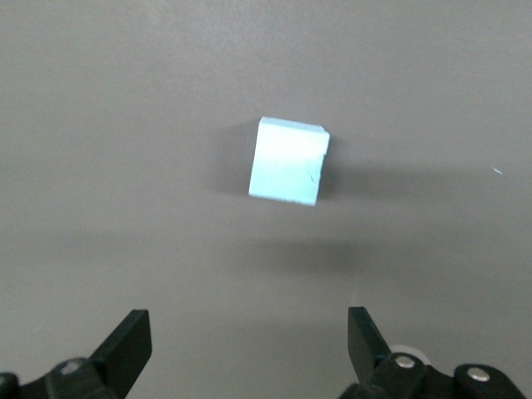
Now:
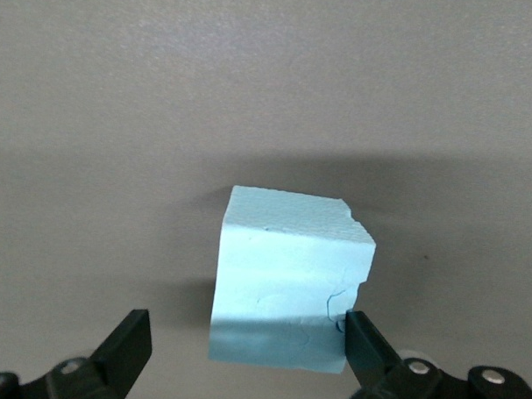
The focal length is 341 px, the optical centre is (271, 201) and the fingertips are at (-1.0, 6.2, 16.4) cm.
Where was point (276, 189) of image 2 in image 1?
[284, 120]
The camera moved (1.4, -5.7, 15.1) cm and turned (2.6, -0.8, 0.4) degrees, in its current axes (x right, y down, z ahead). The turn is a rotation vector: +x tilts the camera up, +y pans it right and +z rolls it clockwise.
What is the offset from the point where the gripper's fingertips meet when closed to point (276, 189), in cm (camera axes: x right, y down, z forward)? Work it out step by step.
Match in image 1: (284, 120)
Lens distortion: small
Corrected for the turn = (284, 120) rotated by (-2.6, 0.8, -0.4) degrees = (288, 136)
Shift in y = 136 − 189 = -53 px
Pixels from centre = 136 − 201 = -65 px
Depth = (focal length × move down − pixels from centre × move ahead) / shift = (341 × (-5.7) − (-65) × 15.1) / (-53) = (-1943.7 − (-981.5)) / (-53) = -962.2 / (-53) = 18.2 cm
Right of the camera = (x − centre x) × depth / focal length = (276 − 271) × 18.2 / 341 = 0.3 cm
Down from the camera = (y − centre y) × depth / focal length = (189 − 201) × 18.2 / 341 = -0.6 cm
From the fingertips = (right, down, depth) − fingertips = (0.3, -0.6, 18.2) − (-1.0, 6.2, 16.4) = (1.3, -6.8, 1.8) cm
If I closed now, would that point be between the fingertips? no
